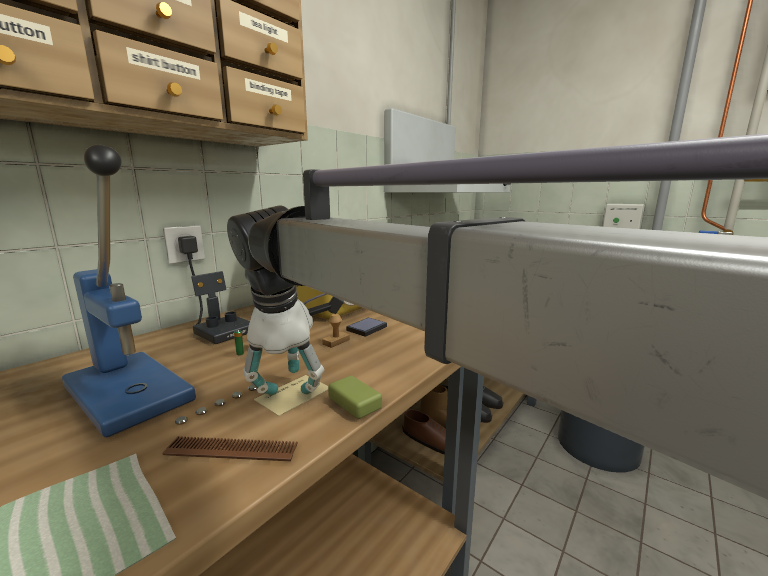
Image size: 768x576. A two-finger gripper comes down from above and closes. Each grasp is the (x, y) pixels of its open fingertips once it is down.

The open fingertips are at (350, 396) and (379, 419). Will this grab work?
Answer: No

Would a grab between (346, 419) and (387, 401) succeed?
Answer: Yes

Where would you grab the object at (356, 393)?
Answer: [[341, 416], [384, 399]]

